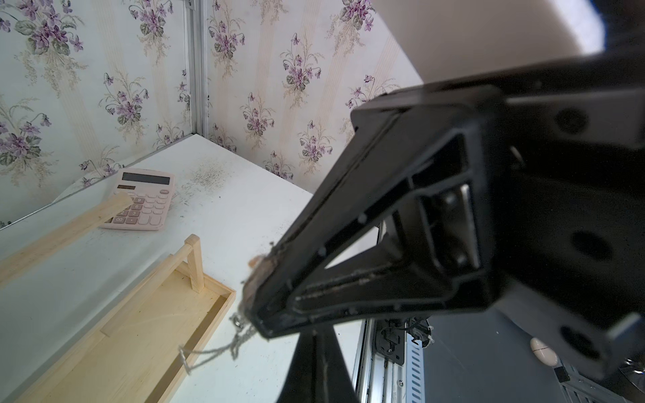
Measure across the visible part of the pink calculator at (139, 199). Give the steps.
Actual size ≈ 14.7 cm
Edge pixels: (131, 229), (148, 170)
Size in the image = √((148 − 131)² + (229 − 170)²) = 61 px
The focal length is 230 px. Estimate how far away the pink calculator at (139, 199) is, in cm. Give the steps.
Depth = focal length × actual size ÷ size in the image = 230 × 14.7 ÷ 61 = 55.4 cm
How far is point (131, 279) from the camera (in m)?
0.426
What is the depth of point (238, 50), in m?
0.660
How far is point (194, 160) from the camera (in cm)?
69.8
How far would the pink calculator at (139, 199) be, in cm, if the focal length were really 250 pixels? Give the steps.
Depth = focal length × actual size ÷ size in the image = 250 × 14.7 ÷ 61 = 60.2 cm
